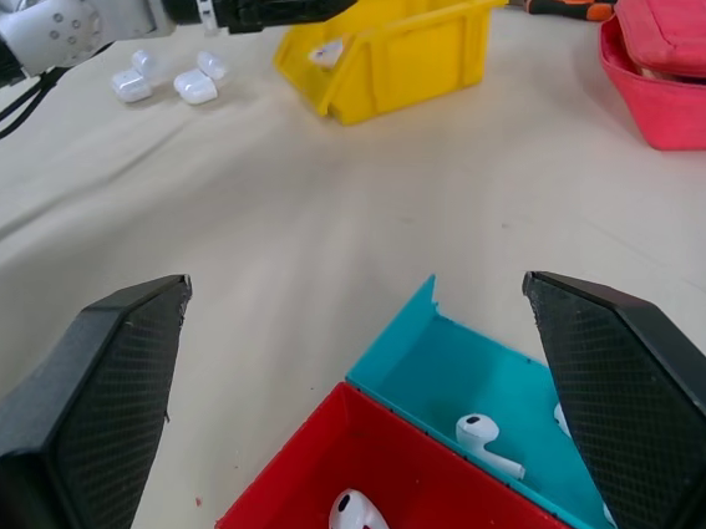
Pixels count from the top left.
How far is the spot at pixel (696, 359) from where the picture was taken? Answer in a sentence.
Answer:
Seen from the camera, the spot at pixel (696, 359) lies at a depth of 6.7 centimeters.
Need depth of the spot at pixel (680, 440) from the camera. Answer in a sentence.
Answer:
The spot at pixel (680, 440) sits 6.2 centimeters from the camera.
Tell me the distance between the camera and the spot at pixel (604, 115). Answer in a sentence.
Answer:
By my estimate, the spot at pixel (604, 115) is 39.9 centimeters from the camera.
